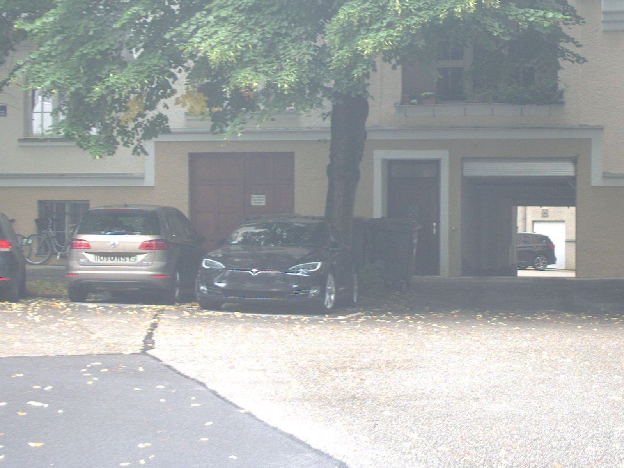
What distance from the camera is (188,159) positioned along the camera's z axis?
30203 millimetres

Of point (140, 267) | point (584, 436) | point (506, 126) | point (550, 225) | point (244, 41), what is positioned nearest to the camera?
point (584, 436)

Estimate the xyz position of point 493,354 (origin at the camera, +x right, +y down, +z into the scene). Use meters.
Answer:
(1.84, 1.21, 13.54)

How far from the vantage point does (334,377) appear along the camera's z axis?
11.5 metres

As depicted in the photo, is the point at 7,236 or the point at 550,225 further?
the point at 550,225

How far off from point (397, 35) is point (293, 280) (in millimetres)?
4046

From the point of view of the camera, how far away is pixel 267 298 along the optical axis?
1872 centimetres

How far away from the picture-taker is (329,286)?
62.2 ft

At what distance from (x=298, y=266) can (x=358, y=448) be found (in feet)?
34.6

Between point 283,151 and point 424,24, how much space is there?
13.8 metres

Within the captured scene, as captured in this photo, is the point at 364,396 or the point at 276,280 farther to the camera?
the point at 276,280

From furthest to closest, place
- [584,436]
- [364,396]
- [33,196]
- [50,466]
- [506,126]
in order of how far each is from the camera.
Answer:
[33,196] → [506,126] → [364,396] → [584,436] → [50,466]

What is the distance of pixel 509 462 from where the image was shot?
25.8 ft

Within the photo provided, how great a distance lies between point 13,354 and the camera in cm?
1307

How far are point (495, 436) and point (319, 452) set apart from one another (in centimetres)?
132

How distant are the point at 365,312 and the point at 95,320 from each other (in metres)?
4.66

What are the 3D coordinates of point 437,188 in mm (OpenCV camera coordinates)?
(2800, -1012, 29748)

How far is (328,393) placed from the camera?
1064cm

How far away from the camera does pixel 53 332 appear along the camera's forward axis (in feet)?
50.9

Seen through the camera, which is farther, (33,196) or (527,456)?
(33,196)

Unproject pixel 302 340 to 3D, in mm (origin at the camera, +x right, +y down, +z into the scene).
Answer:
(-108, 1176, 14890)

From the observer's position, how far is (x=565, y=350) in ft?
45.7

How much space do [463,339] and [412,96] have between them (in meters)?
15.3
